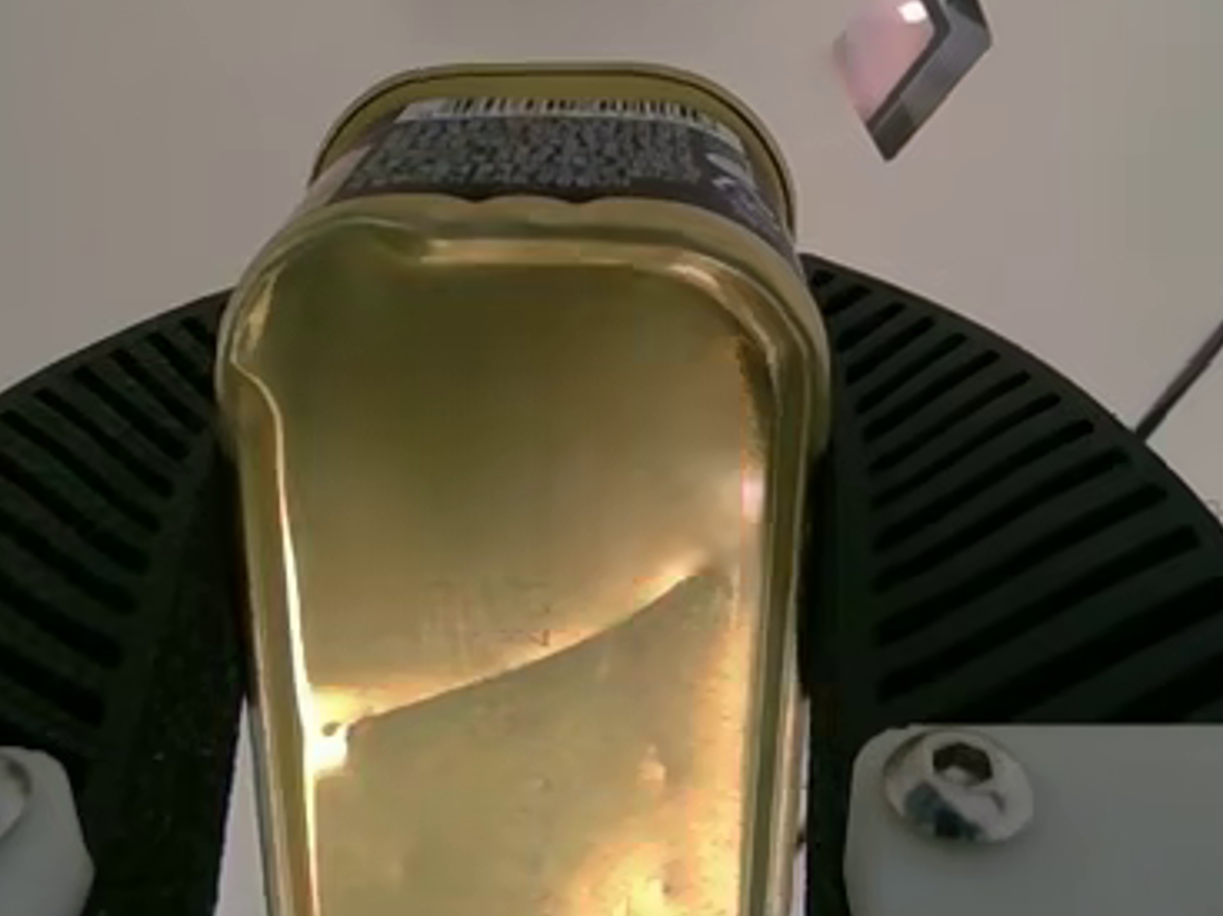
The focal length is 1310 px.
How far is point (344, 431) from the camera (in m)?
0.102
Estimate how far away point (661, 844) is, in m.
0.112
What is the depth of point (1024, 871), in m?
0.061
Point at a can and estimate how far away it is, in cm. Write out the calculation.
Pixel: (524, 344)
Opposite edges: (248, 582), (794, 582)
Size in the image = 794 - 248 = 546 px
Physical size ≈ 4.4 cm
Depth = focal length · physical size / size in the image = 1310 · 4.4 / 546 = 10.6 cm
